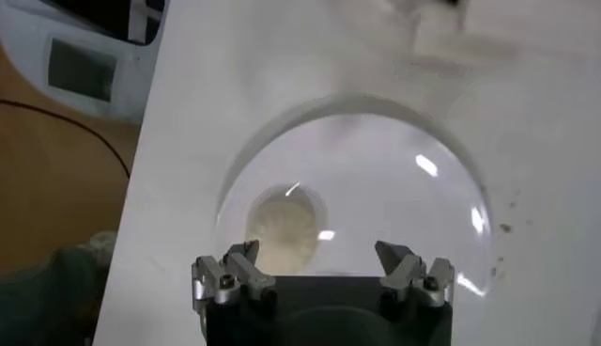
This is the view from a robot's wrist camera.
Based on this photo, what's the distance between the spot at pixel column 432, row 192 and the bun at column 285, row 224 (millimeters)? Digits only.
170

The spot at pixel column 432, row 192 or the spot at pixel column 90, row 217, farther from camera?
spot at pixel column 90, row 217

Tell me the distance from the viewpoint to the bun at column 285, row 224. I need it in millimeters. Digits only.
339

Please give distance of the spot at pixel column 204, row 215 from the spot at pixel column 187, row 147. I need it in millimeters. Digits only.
79

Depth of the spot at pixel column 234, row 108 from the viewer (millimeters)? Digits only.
345

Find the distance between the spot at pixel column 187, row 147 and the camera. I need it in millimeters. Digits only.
343

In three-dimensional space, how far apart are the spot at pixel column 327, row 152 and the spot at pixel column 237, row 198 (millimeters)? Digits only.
108

